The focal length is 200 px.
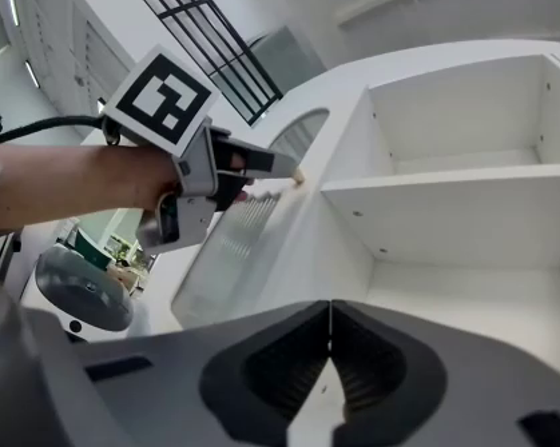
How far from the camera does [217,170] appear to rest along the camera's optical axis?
19.0cm

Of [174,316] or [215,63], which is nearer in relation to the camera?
[174,316]

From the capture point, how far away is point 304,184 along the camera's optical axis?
0.279 meters

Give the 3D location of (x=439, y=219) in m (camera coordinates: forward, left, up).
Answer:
(0.199, -0.193, 0.000)

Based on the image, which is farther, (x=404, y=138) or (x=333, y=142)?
(x=404, y=138)

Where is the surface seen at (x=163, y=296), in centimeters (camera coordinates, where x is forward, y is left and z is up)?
(40.4, 24.2, -15.1)

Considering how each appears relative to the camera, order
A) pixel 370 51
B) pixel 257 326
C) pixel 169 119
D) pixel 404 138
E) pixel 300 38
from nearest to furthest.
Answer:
pixel 257 326 → pixel 169 119 → pixel 404 138 → pixel 300 38 → pixel 370 51

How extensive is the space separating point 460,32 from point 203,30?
4.084 metres

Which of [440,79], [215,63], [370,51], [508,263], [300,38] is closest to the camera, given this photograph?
[508,263]

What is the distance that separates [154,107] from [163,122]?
13 millimetres

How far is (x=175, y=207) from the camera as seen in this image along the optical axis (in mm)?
172

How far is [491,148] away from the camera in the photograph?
296 millimetres

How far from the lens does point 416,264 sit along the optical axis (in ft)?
1.103

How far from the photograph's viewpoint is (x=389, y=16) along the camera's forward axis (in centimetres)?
213.5

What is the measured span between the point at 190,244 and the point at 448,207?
0.272m

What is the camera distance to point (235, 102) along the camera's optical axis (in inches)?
82.46

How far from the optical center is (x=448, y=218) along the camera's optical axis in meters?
0.187

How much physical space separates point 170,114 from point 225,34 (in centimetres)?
282.9

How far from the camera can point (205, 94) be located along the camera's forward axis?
0.138m

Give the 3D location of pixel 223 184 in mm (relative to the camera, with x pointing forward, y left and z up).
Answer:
(220, 61, 41)

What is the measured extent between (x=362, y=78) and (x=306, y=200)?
1356 millimetres

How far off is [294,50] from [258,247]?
3.878 metres

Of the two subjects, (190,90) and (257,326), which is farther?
(190,90)
